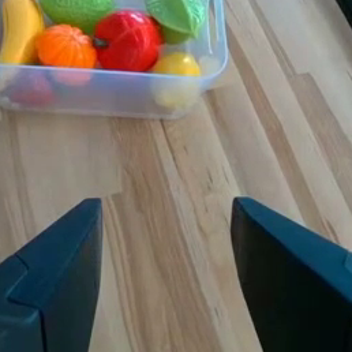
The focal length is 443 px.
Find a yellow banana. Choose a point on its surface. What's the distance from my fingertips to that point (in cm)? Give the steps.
Where the fingertips would meet: at (171, 217), depth: about 10.9 cm
Yellow banana: at (18, 23), depth: about 38.0 cm
Ahead = object depth - fingertip depth = 38.0 - 10.9 = 27.1 cm
Right of the fingertips: about -10.6 cm
Down from the fingertips: about -12.0 cm
Distance = sqrt(ahead^2 + right^2 + down^2) = sqrt(27.1^2 + (-10.6)^2 + (-12.0)^2) = 31.5 cm
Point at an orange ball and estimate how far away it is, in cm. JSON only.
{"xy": [67, 46], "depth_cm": 36.8}
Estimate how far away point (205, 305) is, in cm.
33.3
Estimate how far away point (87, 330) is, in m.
0.087
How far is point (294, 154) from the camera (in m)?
0.395
